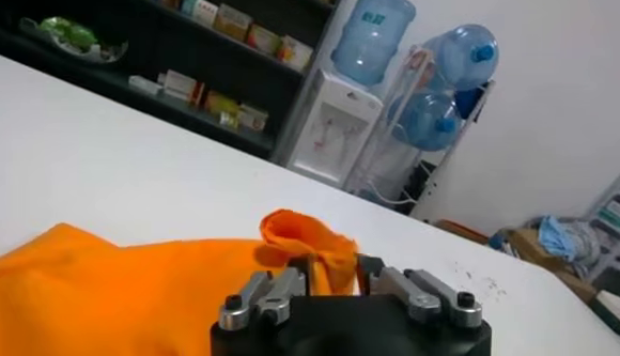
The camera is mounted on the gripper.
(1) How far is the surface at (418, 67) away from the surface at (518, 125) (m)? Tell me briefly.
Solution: My estimate is 0.9 meters.
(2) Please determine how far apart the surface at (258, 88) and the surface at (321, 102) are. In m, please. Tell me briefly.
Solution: Roughly 0.5 meters.
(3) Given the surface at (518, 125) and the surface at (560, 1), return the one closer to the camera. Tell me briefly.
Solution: The surface at (560, 1) is closer.
